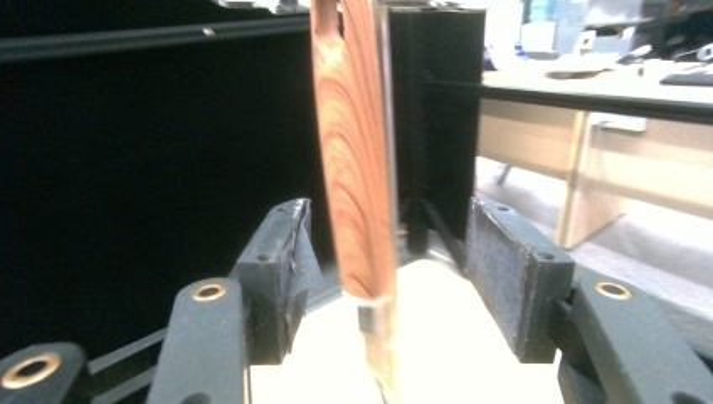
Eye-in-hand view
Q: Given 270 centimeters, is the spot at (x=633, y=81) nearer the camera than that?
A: Yes.
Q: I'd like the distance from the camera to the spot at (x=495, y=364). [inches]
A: About 17.1 inches.
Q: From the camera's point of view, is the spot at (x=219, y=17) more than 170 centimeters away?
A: No.
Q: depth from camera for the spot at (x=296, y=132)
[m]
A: About 1.207 meters.
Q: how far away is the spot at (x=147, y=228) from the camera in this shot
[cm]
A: About 105.7 centimeters.
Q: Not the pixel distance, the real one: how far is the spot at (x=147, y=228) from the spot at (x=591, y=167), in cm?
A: About 172.1 centimeters.
